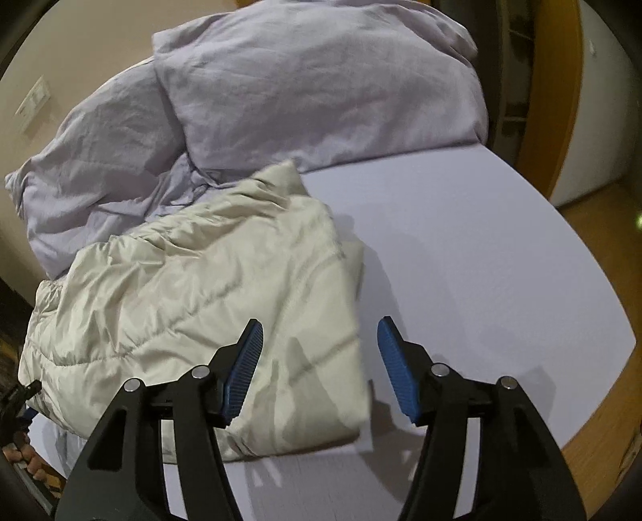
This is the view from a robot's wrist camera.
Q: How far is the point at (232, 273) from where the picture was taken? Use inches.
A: 7.1 in
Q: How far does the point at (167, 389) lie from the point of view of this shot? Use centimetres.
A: 6.6 cm
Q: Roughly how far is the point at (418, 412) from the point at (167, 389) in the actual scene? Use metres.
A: 0.083 m
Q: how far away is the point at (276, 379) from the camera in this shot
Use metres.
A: 0.134 m
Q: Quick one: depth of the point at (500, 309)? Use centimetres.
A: 19.1 cm
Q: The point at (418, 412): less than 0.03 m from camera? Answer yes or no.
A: no
